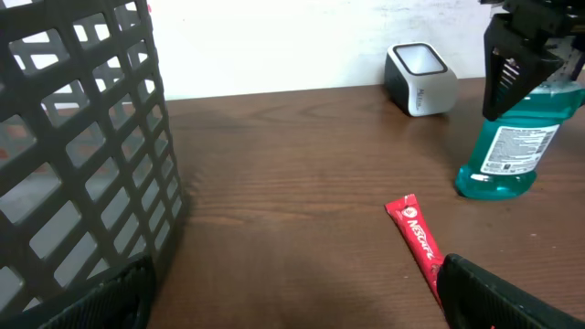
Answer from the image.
how much further forward from the fingertips to the red sachet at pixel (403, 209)
[millimetres]
=> around 190 mm
Would the small white-and-grey scanner remain out ahead of the end effector after it moves 200 mm forward?
=> yes
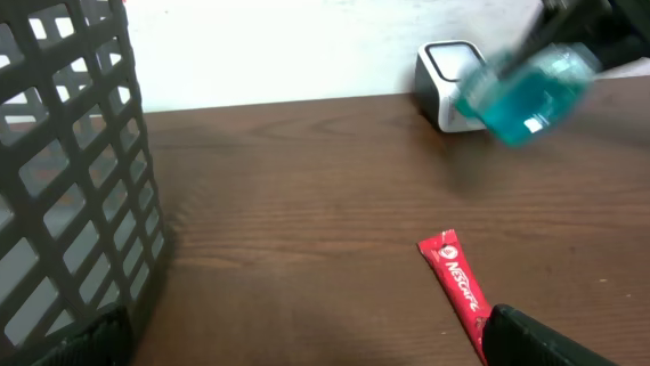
how much further forward from the fingertips to the red sachet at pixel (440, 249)
[millimetres]
=> around 190 mm
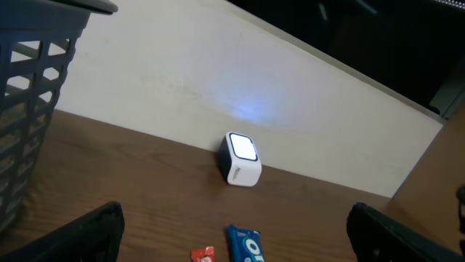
how much further forward from the fingertips to the blue Oreo packet
[millimetres]
=> around 194 mm
